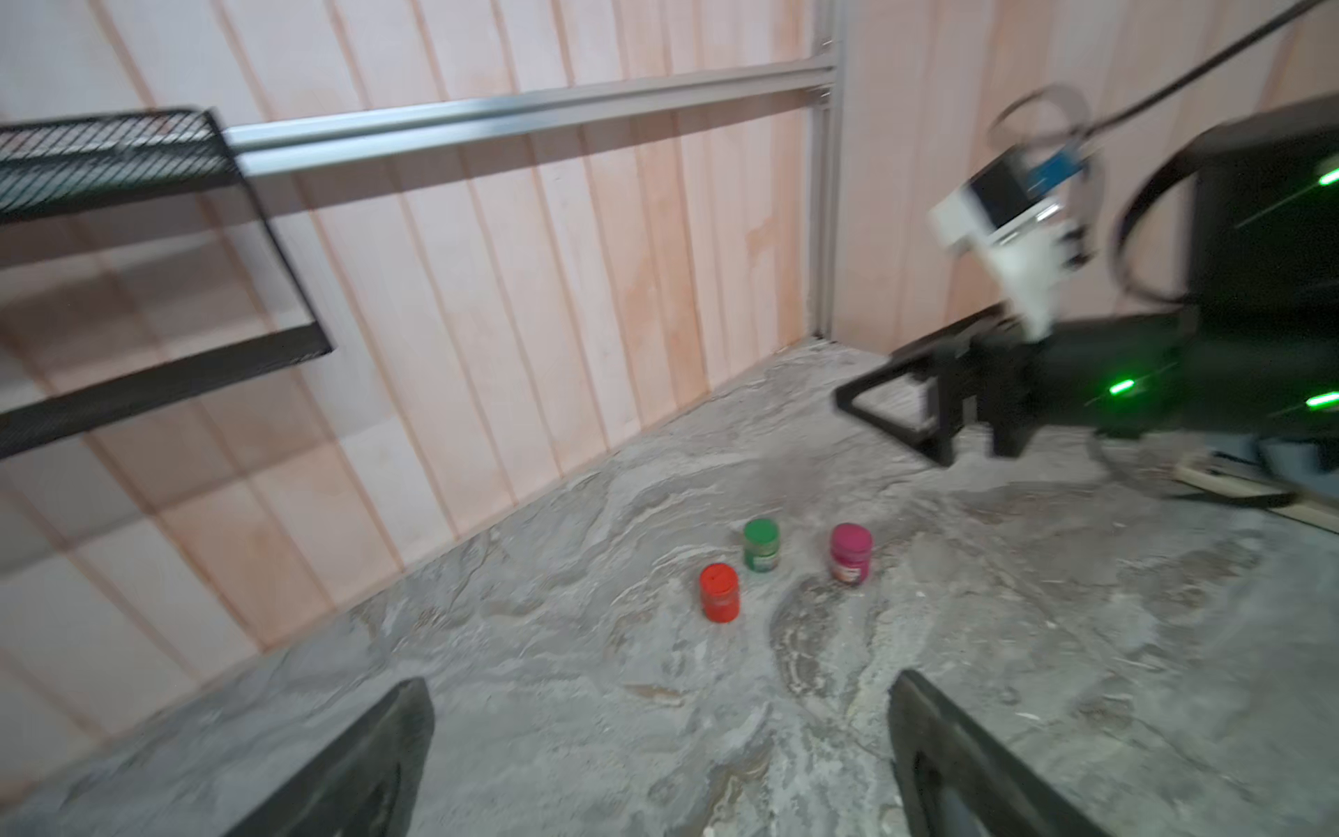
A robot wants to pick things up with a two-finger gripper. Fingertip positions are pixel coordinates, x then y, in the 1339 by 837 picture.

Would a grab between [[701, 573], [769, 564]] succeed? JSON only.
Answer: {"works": false, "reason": "misses"}

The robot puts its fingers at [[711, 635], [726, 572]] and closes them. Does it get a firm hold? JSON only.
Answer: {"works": true}

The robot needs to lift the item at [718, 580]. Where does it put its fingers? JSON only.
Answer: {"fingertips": [[691, 605], [752, 598]]}

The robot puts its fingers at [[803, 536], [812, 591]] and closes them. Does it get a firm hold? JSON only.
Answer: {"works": false, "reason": "misses"}

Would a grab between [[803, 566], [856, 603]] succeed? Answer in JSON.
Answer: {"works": false, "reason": "misses"}

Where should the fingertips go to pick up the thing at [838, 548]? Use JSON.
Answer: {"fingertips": [[817, 557], [884, 568]]}

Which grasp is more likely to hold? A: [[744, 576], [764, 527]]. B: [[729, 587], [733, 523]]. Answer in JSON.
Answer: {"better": "A", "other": "slips"}

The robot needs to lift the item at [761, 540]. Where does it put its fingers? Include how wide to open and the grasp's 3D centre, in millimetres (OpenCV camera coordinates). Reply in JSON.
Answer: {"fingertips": [[733, 553], [791, 552]], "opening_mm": 52, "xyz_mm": [96, 108, 432]}

